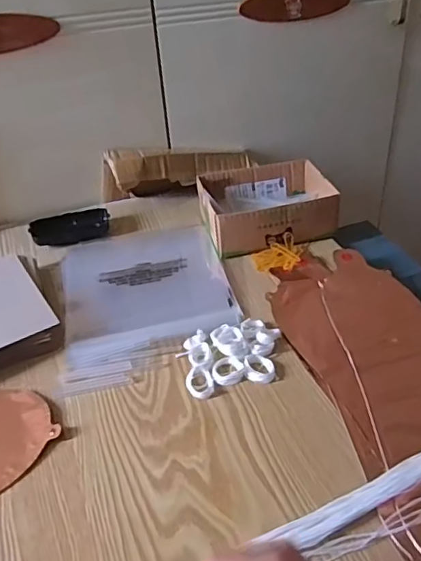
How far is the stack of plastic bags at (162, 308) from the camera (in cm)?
67.0
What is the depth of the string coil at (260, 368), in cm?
55.4
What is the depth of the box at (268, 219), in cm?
76.5
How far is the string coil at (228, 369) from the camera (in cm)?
55.1
